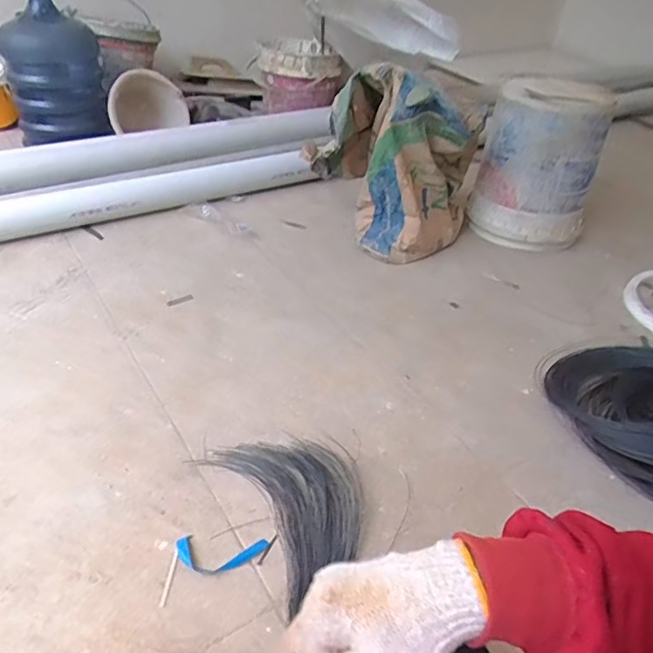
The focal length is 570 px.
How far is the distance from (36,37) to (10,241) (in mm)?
589

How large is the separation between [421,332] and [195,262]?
0.51m

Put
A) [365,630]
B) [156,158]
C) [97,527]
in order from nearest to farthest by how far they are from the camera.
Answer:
[365,630]
[97,527]
[156,158]

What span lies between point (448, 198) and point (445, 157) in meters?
0.11

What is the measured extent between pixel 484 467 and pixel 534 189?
689 mm

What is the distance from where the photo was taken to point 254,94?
1.88 metres

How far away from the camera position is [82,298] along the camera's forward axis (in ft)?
3.71

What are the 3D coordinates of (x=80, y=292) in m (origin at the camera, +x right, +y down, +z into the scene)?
(-0.495, -0.069, 1.146)

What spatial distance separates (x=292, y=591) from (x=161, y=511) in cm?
21.3

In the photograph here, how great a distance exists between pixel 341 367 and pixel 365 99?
1.804 feet

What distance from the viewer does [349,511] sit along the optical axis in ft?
2.60

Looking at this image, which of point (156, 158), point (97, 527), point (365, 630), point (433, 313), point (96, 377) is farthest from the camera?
point (156, 158)

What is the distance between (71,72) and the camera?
59.54 inches

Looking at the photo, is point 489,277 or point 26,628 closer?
point 26,628

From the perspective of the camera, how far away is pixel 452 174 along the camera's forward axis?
47.94 inches

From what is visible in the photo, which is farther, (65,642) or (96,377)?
(96,377)

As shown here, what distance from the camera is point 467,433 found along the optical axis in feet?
3.02

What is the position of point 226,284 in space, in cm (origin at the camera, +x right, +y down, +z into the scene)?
(-20.9, -8.8, 118.7)

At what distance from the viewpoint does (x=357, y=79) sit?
114.3 cm

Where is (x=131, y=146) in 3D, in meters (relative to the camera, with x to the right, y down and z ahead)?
(-0.533, -0.492, 1.553)

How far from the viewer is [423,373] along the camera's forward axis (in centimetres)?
101.5

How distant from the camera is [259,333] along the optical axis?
1.08 metres

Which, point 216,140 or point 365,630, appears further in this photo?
point 216,140
